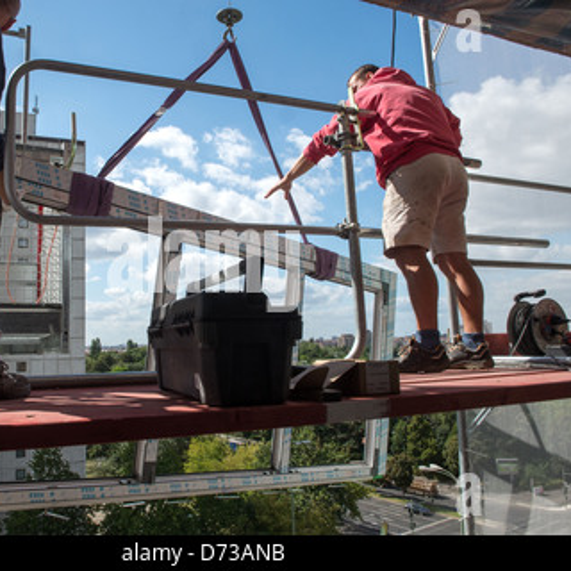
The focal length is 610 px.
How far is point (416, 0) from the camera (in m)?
3.62
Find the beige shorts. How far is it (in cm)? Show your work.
Position in the image: (427, 206)
Edge pixels: (414, 245), (441, 154)
Apparent span = sqrt((441 - 414)^2 + (245 - 154)^2) = 95 px
Real span: about 49.4 cm
Distance = focal length * real span / apparent span = 610 * 49.4 / 95 = 317.2 cm
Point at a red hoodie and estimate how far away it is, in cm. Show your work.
Position in the image: (397, 124)
Edge pixels: (313, 136), (457, 118)
Apparent span = sqrt((457 - 313)^2 + (136 - 118)^2) = 145 px
Real span: about 77.6 cm
Distance = focal length * real span / apparent span = 610 * 77.6 / 145 = 326.5 cm
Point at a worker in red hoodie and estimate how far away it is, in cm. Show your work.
Position in the image: (416, 207)
Edge pixels: (377, 68), (459, 364)
Apparent span = sqrt((459 - 377)^2 + (364 - 68)^2) = 307 px
Real span: about 162.1 cm
Distance = focal length * real span / apparent span = 610 * 162.1 / 307 = 322.1 cm
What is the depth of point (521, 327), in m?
3.78
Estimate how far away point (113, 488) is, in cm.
450.4
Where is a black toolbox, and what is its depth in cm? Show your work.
Position in the image: (225, 348)
Edge pixels: (148, 339), (291, 355)
Apparent span = sqrt((291 - 148)^2 + (355 - 339)^2) = 144 px
Real span: about 46.4 cm
Distance = focal length * real span / apparent span = 610 * 46.4 / 144 = 196.6 cm
